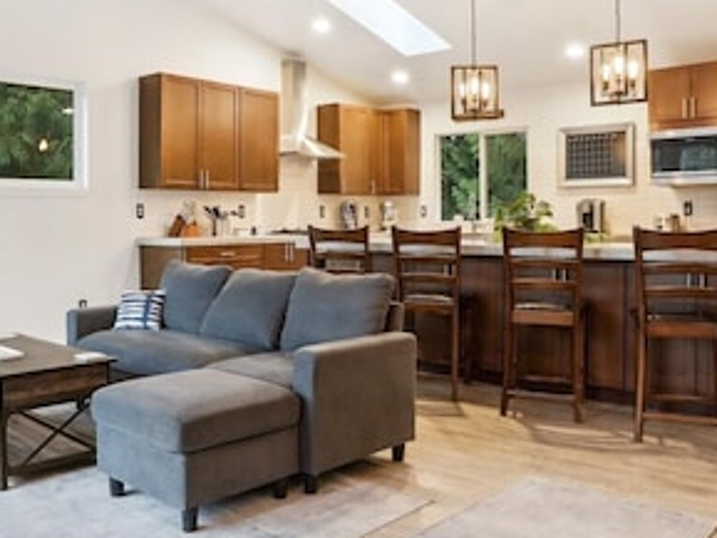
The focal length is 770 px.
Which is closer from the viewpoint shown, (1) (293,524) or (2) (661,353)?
(1) (293,524)

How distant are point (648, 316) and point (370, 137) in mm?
4834

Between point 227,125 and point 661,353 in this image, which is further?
point 227,125

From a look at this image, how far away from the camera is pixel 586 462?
146 inches

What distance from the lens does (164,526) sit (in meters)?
2.79

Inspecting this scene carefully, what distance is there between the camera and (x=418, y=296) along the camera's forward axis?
16.1 ft

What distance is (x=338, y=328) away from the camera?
3.68 m

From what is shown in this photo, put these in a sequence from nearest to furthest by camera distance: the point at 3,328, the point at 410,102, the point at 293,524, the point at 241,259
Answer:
the point at 293,524 → the point at 3,328 → the point at 241,259 → the point at 410,102

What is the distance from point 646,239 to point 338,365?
184cm

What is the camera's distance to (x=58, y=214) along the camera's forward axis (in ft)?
19.7

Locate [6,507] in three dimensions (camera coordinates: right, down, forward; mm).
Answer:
(-1384, 930, 2936)

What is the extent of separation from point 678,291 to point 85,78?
4.74m

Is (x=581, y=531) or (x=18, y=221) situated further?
(x=18, y=221)

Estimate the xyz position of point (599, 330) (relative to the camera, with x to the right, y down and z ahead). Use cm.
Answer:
(141, 36, 473)

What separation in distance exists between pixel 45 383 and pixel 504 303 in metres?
2.78

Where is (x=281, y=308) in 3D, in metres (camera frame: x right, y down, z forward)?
(-0.41, 0.20, 4.02)

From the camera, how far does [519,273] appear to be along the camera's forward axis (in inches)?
181

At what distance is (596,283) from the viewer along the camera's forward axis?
15.5 feet

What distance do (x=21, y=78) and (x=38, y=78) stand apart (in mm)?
142

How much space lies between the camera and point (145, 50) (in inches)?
259

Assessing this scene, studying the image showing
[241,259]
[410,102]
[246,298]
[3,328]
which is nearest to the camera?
[246,298]

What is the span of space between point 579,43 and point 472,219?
226cm

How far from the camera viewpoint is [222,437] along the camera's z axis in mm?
2810
